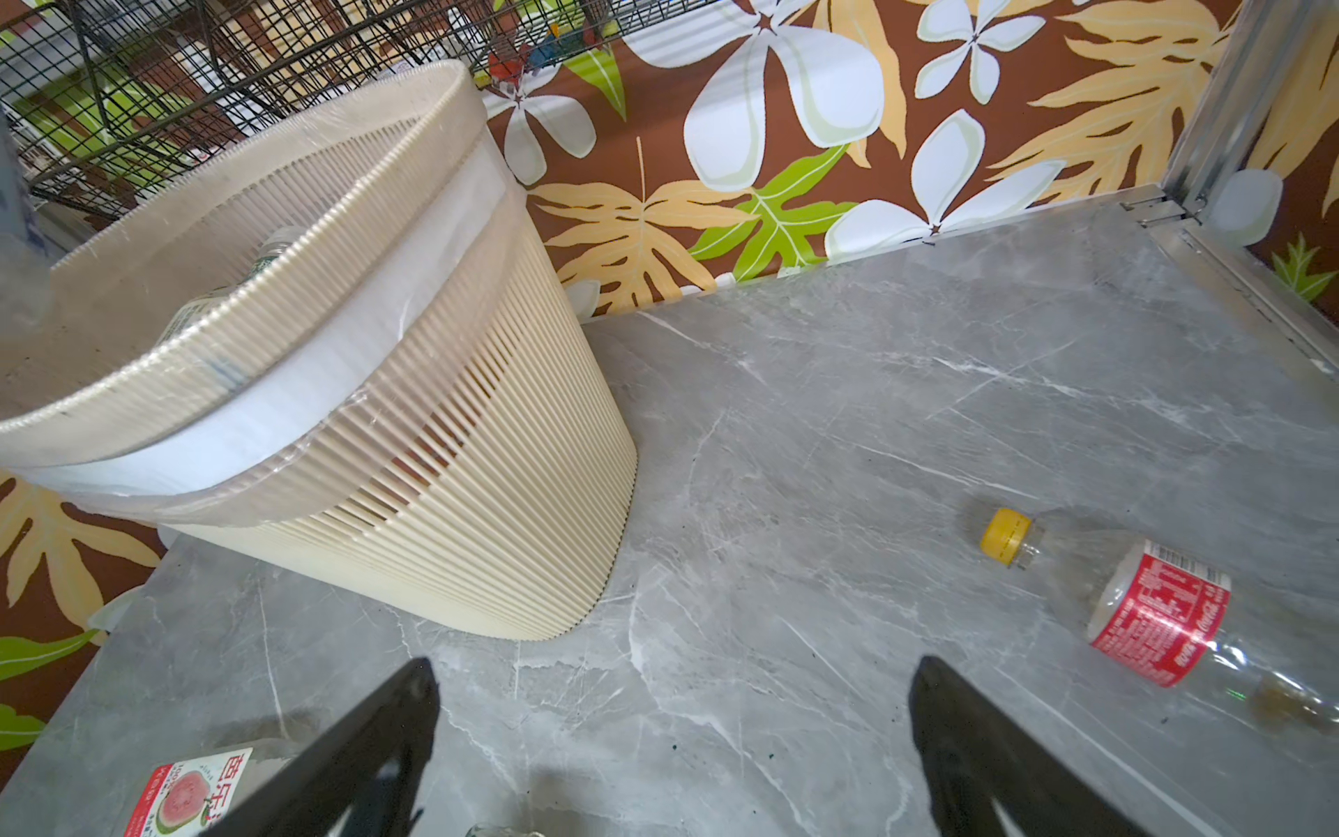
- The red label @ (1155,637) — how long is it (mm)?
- 52 millimetres
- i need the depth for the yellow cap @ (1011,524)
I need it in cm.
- 28 centimetres
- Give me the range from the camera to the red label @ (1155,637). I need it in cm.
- 22 centimetres
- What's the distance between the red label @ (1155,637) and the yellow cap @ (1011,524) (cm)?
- 7 centimetres
